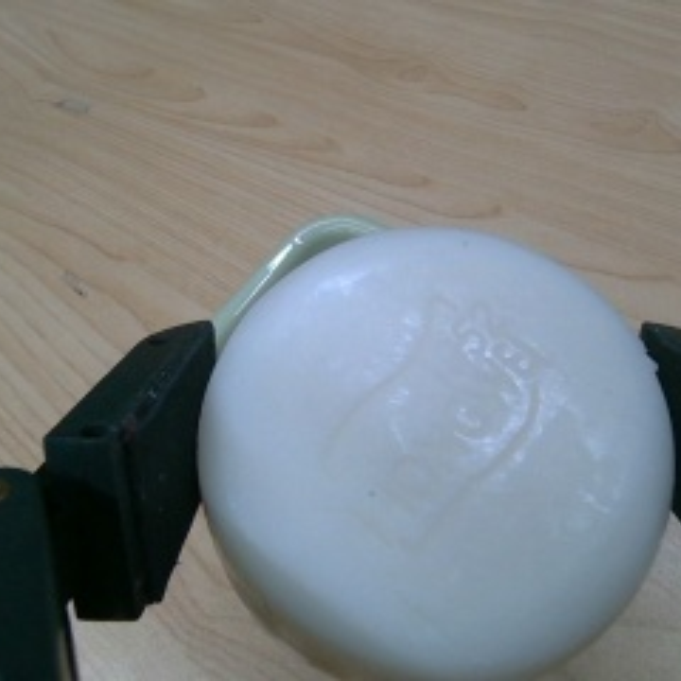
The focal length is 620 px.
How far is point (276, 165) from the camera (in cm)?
26.9
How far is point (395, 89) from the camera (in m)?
0.286
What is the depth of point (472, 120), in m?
0.266
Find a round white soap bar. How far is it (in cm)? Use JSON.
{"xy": [435, 429], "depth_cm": 7.6}
